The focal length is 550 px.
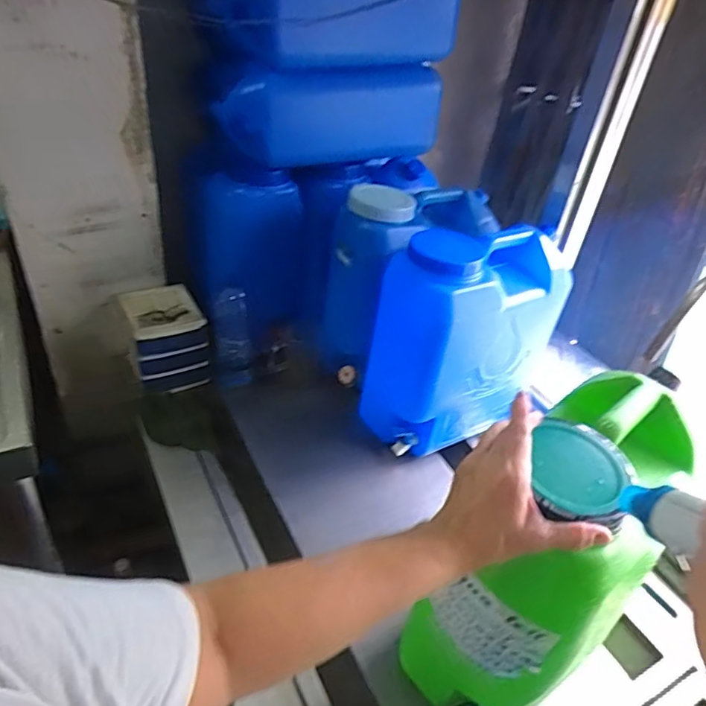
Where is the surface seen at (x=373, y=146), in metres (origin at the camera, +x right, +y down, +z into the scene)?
(0.040, -0.408, 1.079)

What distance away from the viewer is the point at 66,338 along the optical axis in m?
1.13

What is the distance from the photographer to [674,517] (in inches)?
14.53

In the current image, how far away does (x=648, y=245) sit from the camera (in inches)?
51.25

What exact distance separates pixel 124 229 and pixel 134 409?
1.213ft

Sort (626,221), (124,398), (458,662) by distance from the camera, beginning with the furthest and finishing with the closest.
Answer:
1. (626,221)
2. (124,398)
3. (458,662)

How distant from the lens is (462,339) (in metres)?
0.89

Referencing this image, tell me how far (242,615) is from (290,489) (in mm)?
655

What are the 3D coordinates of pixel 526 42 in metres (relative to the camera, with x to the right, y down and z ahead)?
(0.479, -0.861, 1.513)

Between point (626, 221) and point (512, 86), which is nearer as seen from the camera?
point (626, 221)

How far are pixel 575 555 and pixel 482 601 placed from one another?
0.403ft

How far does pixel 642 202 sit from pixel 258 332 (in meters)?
0.95

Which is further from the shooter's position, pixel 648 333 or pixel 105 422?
pixel 648 333

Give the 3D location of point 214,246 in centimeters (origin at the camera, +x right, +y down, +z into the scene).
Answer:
(-28.9, -22.4, 114.4)

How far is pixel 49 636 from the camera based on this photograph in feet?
0.78

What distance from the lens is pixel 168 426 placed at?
41.97 inches

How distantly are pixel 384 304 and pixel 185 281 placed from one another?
0.47 m

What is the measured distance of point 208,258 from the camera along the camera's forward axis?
116.2 centimetres

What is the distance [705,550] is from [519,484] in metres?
0.18

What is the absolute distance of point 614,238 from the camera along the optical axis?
1358mm

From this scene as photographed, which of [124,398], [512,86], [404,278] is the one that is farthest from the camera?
[512,86]

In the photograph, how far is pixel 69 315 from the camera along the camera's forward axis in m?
1.12

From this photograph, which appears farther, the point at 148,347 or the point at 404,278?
the point at 148,347
